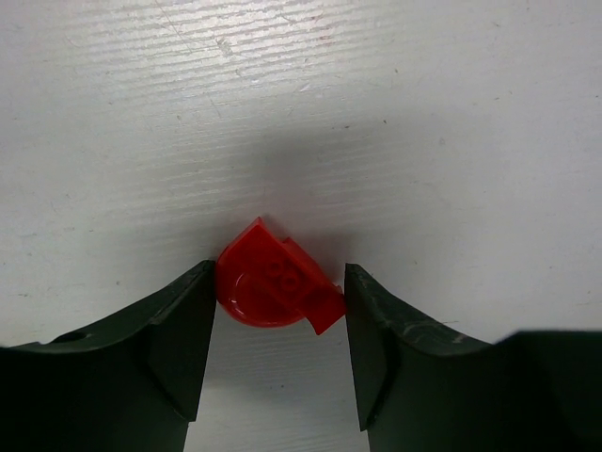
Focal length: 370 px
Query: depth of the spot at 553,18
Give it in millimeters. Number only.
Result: 128
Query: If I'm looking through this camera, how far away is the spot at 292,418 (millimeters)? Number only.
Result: 179
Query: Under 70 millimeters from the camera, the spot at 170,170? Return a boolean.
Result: false
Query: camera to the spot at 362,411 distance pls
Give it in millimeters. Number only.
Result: 116
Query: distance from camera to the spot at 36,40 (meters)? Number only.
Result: 0.121
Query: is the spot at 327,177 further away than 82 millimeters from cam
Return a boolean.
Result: true
